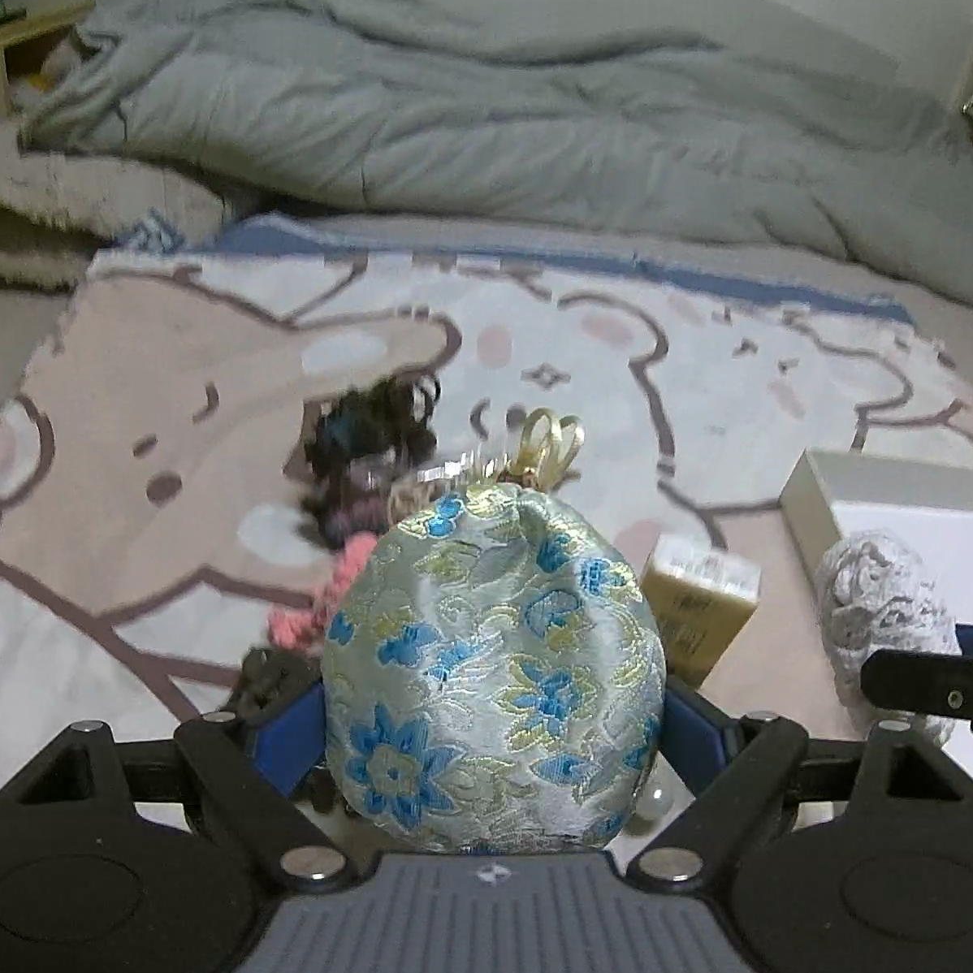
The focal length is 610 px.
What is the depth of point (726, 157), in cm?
66.2
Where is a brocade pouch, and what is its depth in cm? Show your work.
Position in the image: (493, 668)
Endpoints: (322, 666), (665, 666)
Apparent span = 665 - 322 = 343 px
Real span ≈ 7.9 cm
Distance from the camera = focal length * real span / apparent span = 610 * 7.9 / 343 = 14.0 cm
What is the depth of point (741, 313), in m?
0.554
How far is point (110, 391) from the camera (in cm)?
38.3
